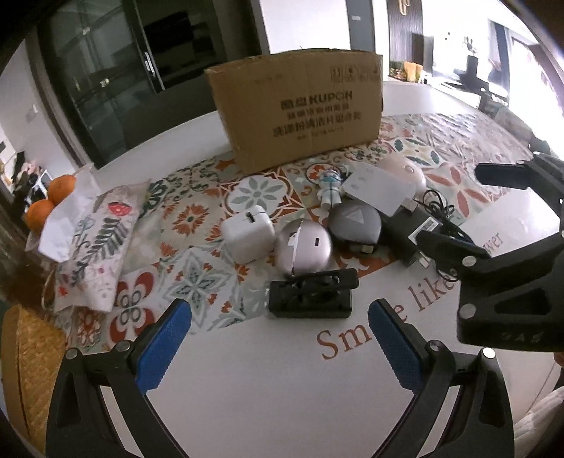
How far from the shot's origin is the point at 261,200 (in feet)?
0.862

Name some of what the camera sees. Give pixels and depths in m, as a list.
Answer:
- black block (310, 297): 0.157 m
- patterned runner (197, 218): 0.262 m

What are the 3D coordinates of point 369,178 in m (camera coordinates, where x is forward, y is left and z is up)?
(0.220, -0.100, 0.068)

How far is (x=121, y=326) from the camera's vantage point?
0.185 m

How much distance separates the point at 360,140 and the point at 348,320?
272mm

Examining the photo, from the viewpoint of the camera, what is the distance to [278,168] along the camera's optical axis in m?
0.296

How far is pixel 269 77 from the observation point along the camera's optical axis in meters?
0.190

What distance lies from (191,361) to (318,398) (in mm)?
112

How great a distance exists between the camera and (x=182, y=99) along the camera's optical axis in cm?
51.7

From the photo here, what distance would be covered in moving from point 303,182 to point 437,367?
0.250 meters

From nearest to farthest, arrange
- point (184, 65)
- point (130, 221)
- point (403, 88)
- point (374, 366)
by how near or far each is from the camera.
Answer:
point (374, 366) → point (130, 221) → point (403, 88) → point (184, 65)

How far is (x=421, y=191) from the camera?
0.208m

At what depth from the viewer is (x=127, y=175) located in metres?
0.400

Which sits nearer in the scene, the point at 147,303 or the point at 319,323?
the point at 319,323

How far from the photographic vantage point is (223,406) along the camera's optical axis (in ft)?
0.440

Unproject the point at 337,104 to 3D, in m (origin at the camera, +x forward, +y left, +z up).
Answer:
(0.242, -0.078, 0.180)

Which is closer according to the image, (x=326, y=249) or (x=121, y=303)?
(x=326, y=249)

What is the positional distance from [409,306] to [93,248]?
34.3 cm
